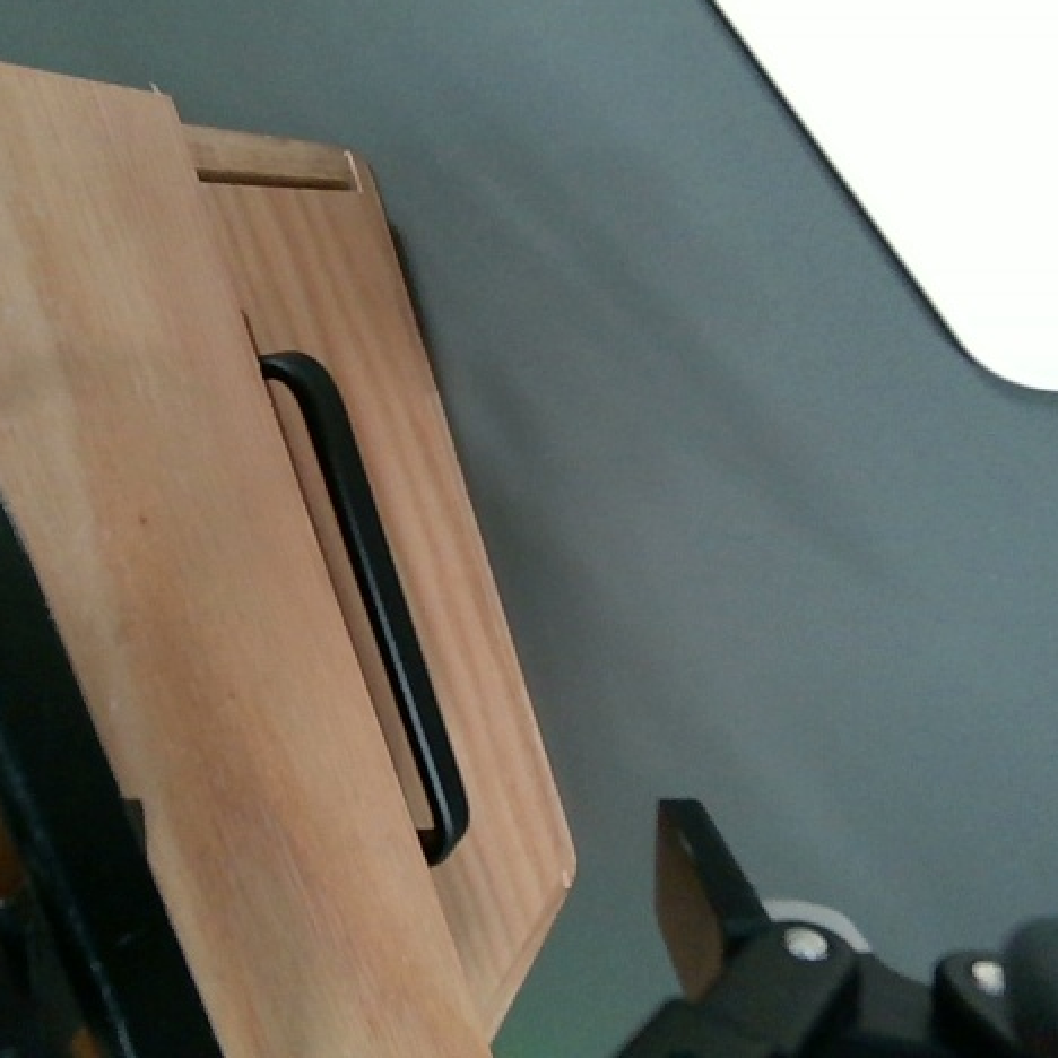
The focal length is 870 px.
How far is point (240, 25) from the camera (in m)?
0.374
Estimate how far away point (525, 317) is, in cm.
35.6
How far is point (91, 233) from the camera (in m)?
0.178
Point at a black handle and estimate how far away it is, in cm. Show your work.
Pixel: (301, 374)
Edges: (291, 351), (456, 842)
Span in the image = sqrt((456 - 291)**2 + (842 - 351)**2) = 518 px
Actual span ~ 16.1 cm
Depth = focal length * actual span / span in the image = 870 * 16.1 / 518 = 27.0 cm
